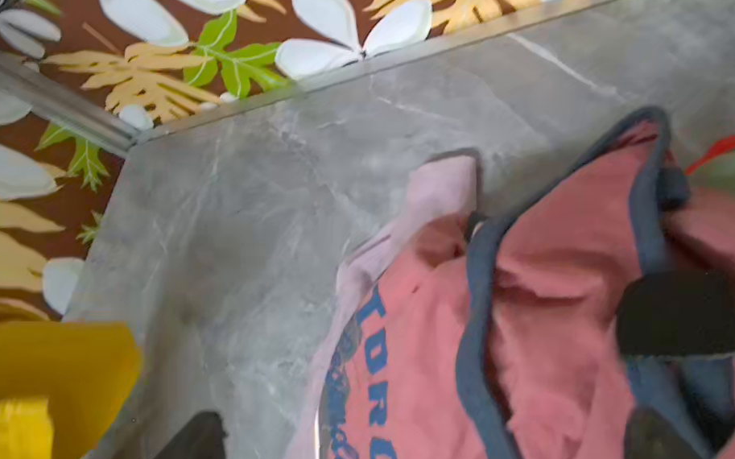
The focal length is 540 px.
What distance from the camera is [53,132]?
82.7cm

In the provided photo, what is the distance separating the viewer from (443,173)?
431mm

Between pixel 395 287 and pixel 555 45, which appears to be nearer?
pixel 395 287

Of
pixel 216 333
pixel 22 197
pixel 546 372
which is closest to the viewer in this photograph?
pixel 546 372

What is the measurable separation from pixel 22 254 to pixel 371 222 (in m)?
0.561

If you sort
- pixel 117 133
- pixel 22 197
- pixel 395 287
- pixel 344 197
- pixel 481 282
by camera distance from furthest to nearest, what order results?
pixel 117 133, pixel 22 197, pixel 344 197, pixel 395 287, pixel 481 282

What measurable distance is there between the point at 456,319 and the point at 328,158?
0.320 meters

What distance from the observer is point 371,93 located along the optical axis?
54.5 cm

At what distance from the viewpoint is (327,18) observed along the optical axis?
55.6 centimetres

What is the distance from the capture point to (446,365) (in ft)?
0.861

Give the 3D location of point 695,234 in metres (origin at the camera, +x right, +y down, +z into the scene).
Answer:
(0.140, 0.002, 0.221)

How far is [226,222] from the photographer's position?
2.039 feet

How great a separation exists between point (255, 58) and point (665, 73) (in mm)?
463

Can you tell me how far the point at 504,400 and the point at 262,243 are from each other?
0.369m

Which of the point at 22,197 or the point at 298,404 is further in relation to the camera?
the point at 22,197

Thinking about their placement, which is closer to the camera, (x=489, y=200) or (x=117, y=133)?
(x=489, y=200)

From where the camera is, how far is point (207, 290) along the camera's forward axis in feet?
1.959

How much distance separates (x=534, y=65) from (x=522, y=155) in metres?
0.078

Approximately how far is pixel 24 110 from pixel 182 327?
1.418 feet

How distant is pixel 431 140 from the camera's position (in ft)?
1.552

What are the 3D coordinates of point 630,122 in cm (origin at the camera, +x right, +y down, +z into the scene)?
(13.7, -5.2, 26.6)

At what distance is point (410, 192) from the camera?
45.1 cm

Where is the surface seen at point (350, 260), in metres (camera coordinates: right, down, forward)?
(-0.012, 0.021, 0.463)
